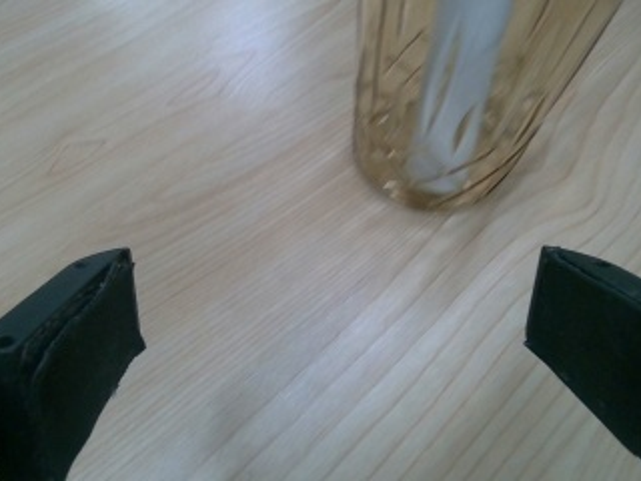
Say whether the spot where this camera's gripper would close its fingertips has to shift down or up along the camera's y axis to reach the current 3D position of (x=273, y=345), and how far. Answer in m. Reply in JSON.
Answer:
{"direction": "down", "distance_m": 0.032}

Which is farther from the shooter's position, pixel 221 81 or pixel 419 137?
pixel 221 81

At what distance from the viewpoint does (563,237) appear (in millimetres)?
187

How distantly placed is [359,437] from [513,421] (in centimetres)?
5.2

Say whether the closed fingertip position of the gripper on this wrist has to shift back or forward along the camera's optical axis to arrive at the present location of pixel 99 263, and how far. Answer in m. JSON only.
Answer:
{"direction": "back", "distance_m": 0.035}

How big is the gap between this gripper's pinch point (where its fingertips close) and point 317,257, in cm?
6.7

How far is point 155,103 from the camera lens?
8.91 inches

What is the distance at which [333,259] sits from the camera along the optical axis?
0.180 meters

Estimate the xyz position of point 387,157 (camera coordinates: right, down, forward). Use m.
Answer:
(0.027, -0.035, 0.184)

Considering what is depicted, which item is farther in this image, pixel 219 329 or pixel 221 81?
pixel 221 81

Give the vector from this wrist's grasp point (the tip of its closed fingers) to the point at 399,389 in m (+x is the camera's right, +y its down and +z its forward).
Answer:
(0.027, 0.045, 0.041)

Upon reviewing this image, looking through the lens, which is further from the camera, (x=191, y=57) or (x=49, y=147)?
(x=191, y=57)

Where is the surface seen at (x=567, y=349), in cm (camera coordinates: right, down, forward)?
(4.6, 2.1, 8.6)

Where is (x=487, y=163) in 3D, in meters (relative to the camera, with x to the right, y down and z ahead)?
(0.066, -0.030, 0.177)

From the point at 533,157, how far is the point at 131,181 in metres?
0.189

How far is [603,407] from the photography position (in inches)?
3.12

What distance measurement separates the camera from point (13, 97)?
22.9 centimetres

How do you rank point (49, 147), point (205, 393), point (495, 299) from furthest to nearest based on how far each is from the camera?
1. point (49, 147)
2. point (495, 299)
3. point (205, 393)

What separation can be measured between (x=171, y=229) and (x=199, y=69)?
4.18 inches

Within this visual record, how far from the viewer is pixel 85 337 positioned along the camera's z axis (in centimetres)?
6.9

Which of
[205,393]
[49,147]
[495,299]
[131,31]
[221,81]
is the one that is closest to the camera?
[205,393]

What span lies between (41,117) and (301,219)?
0.156m

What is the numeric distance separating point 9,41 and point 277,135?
7.52 inches

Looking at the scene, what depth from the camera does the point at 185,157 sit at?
8.16 inches

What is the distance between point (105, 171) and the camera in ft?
0.664

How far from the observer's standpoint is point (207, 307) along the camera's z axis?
169mm

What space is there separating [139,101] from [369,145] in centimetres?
12.9
